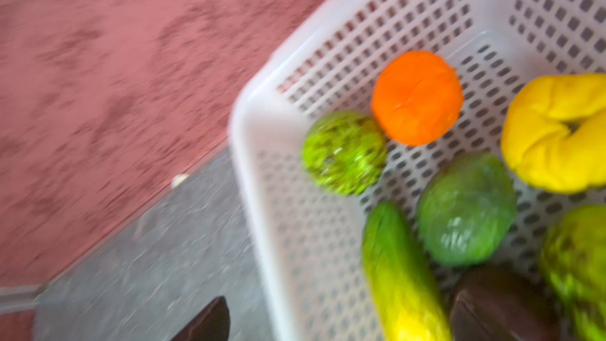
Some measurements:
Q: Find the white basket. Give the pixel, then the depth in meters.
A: (248, 128), 0.220 m
